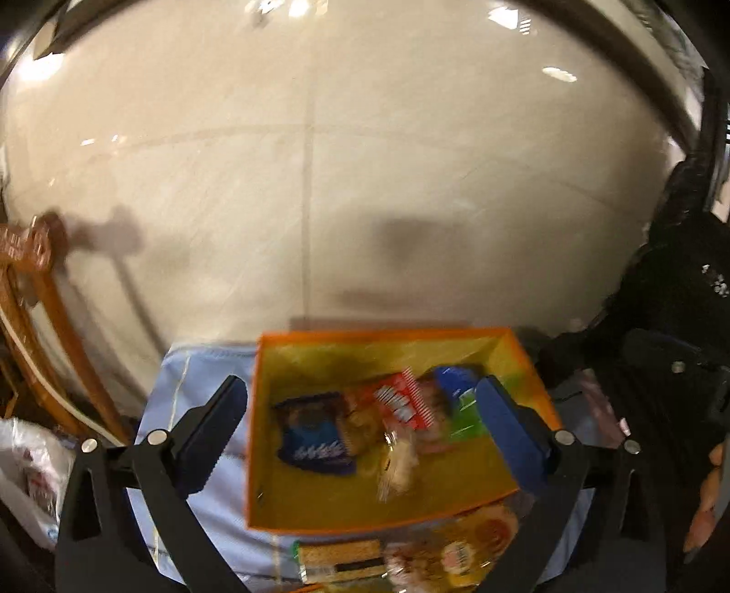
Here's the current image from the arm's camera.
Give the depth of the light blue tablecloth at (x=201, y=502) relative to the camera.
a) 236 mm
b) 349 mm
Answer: a)
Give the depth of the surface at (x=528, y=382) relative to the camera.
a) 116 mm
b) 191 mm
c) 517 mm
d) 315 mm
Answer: d)
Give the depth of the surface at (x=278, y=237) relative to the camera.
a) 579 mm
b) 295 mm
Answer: b)
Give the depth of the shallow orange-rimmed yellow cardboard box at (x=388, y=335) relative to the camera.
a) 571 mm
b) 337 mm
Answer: b)
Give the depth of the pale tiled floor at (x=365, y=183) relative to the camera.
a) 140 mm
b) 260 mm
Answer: b)
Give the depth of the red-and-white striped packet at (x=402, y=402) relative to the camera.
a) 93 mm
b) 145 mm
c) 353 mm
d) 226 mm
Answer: c)
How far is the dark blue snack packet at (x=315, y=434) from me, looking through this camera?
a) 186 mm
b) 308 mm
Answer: b)
